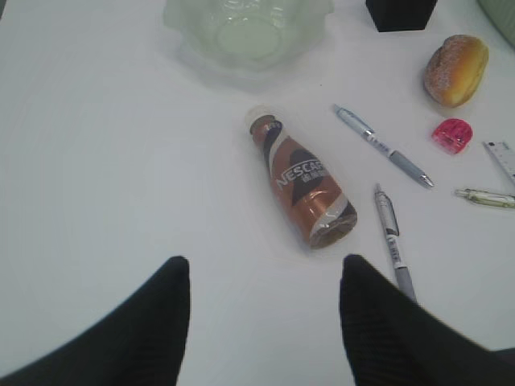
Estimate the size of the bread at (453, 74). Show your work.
Actual size: about 8.9 cm
Endpoints: (439, 102), (472, 37)
Apparent size = sqrt((472 - 439)^2 + (102 - 37)^2) = 73 px
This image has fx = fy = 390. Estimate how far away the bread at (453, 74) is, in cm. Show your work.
Depth = focal length * actual size / apparent size = 390 * 8.9 / 73 = 47.5 cm
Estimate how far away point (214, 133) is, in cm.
46.4
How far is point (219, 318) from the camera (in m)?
0.350
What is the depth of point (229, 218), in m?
0.404
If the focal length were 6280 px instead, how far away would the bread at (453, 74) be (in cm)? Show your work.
Depth = focal length * actual size / apparent size = 6280 * 8.9 / 73 = 765.6 cm
